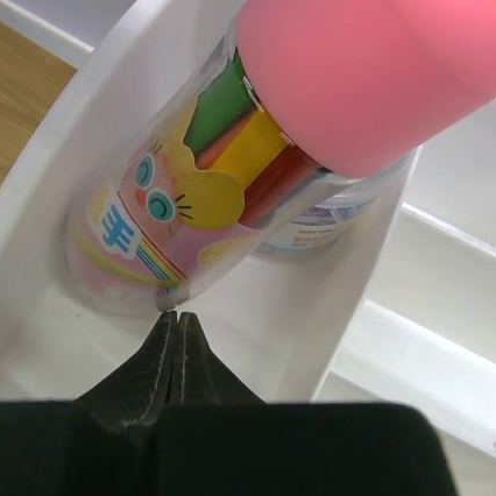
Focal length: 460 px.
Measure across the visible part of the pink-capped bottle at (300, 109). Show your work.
Physical span ≈ 4.2 cm
Opposite edges: (239, 13), (348, 185)
Span in the image = √((348 − 239)² + (185 − 13)²) = 204 px
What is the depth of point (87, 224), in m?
0.131
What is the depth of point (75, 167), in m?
0.134
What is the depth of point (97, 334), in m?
0.159
